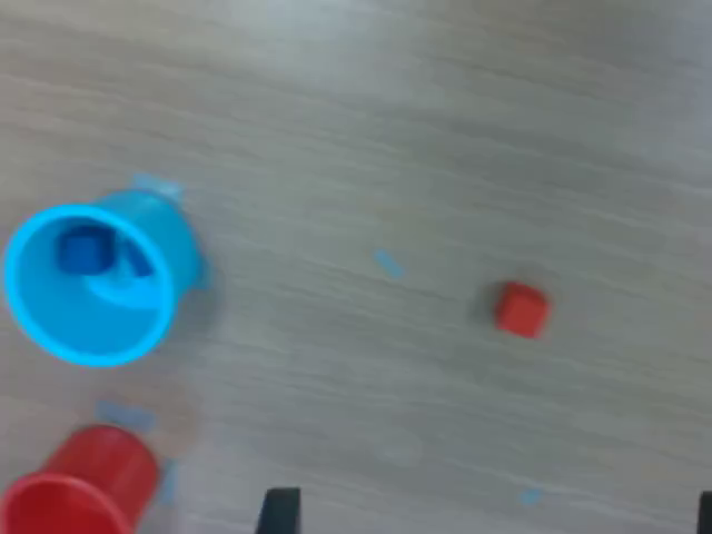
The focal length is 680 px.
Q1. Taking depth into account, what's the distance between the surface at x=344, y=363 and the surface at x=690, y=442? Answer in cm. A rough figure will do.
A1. Roughly 25 cm.

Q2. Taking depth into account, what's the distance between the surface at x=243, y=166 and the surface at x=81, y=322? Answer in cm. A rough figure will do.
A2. Roughly 14 cm.

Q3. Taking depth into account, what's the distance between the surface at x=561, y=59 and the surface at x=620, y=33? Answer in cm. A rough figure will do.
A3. Roughly 3 cm.

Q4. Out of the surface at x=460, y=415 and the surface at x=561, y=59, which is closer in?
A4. The surface at x=561, y=59.

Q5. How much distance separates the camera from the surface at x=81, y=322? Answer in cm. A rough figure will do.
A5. Roughly 44 cm.

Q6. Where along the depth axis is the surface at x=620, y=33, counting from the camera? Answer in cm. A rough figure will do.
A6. Roughly 39 cm.

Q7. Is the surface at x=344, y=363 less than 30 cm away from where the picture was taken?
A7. No.

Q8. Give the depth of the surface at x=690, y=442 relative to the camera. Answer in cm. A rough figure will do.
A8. Roughly 48 cm.

